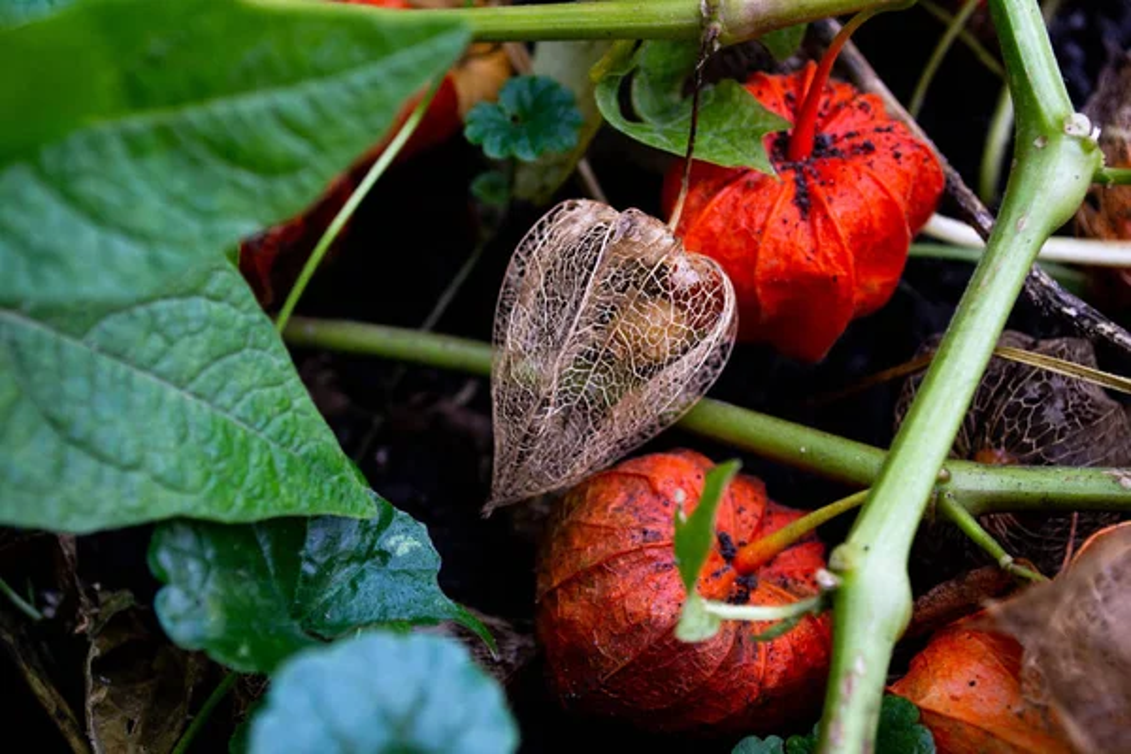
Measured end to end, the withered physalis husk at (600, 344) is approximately 2.2 in.
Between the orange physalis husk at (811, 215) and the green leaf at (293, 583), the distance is 4.4 in.
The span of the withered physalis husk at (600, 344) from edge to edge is 1.4 in.
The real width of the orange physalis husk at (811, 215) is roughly 1.9 in.
